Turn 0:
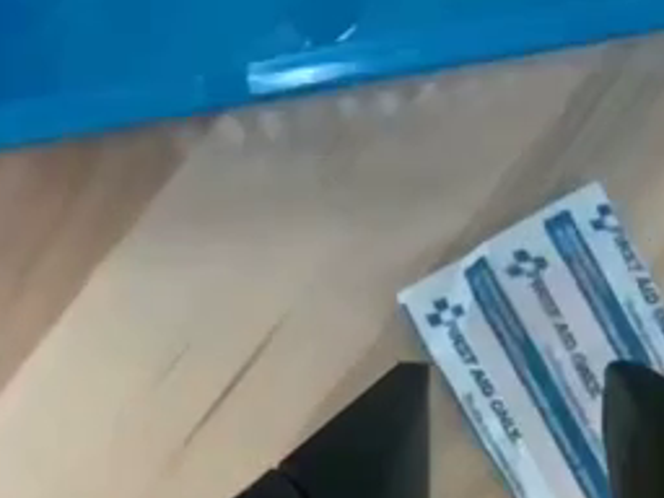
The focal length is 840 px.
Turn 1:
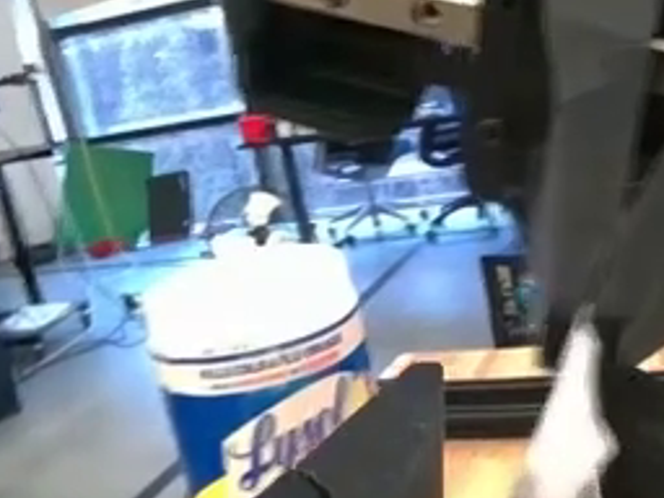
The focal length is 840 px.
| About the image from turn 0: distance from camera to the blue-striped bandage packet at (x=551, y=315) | 0.139m |
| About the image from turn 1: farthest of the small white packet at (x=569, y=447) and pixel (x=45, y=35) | pixel (x=45, y=35) |
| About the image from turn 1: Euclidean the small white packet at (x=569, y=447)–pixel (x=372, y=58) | 0.113m |
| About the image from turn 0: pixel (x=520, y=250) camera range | 0.139m |
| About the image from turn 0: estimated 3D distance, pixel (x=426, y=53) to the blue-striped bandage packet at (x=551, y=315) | 0.073m |
